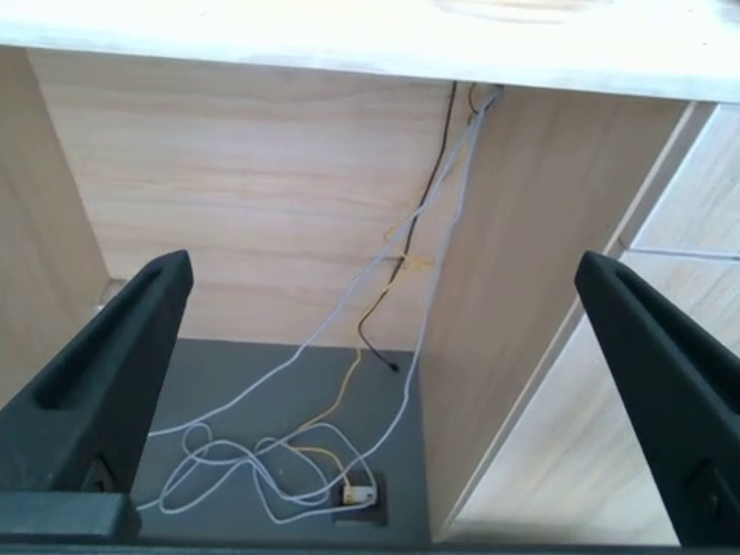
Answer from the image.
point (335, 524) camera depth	40.0 in
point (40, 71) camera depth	31.9 in
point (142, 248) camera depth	42.4 in
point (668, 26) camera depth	14.4 in
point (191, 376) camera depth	47.2 in
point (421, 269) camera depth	43.0 in
